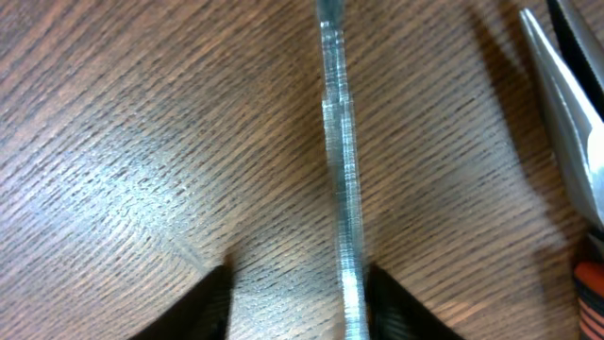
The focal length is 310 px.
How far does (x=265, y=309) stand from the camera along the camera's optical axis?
103 mm

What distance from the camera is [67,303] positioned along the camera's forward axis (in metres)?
0.10

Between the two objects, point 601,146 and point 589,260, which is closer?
point 601,146

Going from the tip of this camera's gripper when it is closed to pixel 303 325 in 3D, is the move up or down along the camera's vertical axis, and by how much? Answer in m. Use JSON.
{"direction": "down", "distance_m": 0.019}

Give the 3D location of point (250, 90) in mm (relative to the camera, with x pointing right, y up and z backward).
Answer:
(-12, 20, -78)

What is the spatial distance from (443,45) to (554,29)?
0.070 ft

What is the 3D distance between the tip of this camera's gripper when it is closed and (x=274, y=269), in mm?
9

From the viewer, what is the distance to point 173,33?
74 millimetres

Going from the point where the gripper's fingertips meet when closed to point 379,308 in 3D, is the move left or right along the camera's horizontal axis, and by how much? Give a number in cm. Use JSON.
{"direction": "right", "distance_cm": 2.1}

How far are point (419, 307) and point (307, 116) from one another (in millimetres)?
52

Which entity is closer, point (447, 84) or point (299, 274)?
point (447, 84)

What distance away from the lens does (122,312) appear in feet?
0.34

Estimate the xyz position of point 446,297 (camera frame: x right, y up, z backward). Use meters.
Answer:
(0.048, -0.042, -0.099)

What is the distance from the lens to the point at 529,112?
7.7cm

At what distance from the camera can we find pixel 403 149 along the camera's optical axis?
82 millimetres

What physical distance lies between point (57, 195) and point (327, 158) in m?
0.08

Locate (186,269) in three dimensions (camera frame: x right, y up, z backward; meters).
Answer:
(-0.036, -0.032, -0.098)

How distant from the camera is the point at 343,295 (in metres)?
0.10

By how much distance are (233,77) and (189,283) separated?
68 mm

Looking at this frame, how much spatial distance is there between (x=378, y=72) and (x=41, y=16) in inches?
3.27

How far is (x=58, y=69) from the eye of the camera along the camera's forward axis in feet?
0.26

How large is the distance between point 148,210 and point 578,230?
0.13 m

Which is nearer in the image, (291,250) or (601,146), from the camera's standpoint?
(601,146)

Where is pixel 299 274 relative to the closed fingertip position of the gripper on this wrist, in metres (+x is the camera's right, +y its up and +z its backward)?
(0.000, 0.001, -0.002)

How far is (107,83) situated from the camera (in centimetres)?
7.9
